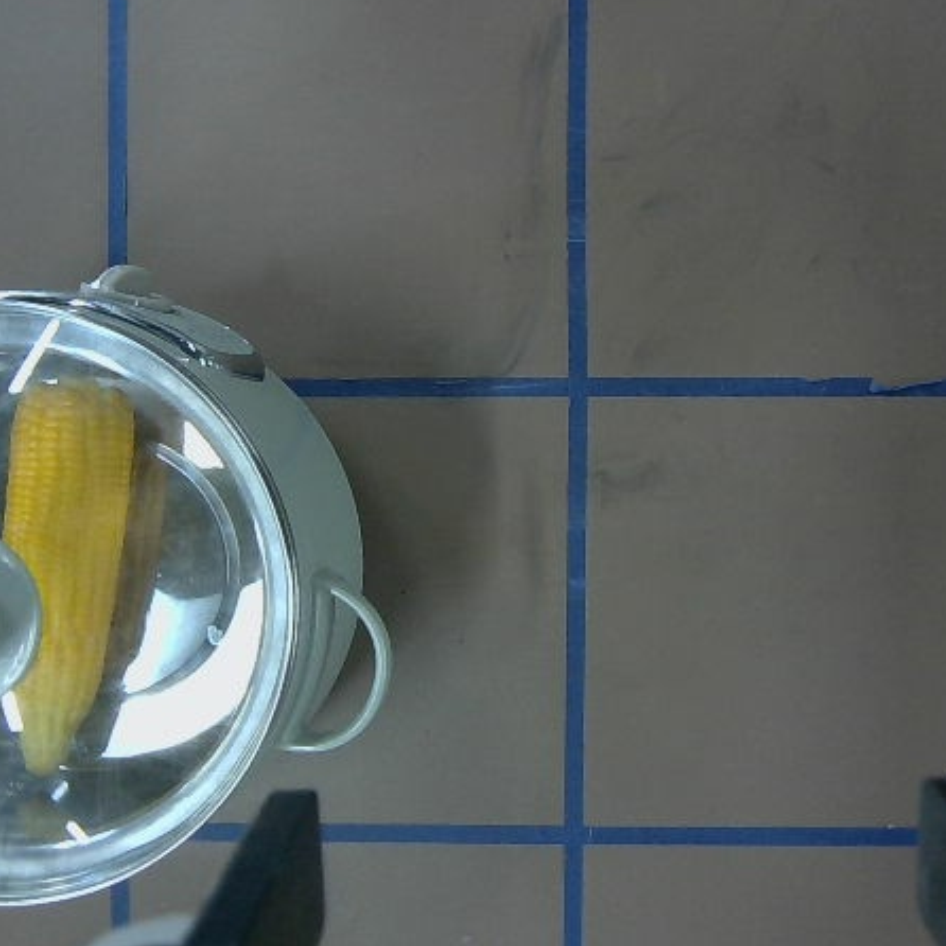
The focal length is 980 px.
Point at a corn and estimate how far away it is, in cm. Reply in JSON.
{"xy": [71, 467], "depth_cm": 41.4}
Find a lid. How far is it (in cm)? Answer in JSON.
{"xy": [75, 563], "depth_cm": 40.9}
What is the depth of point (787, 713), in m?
0.517
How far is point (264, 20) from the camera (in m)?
0.511
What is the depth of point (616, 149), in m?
0.510
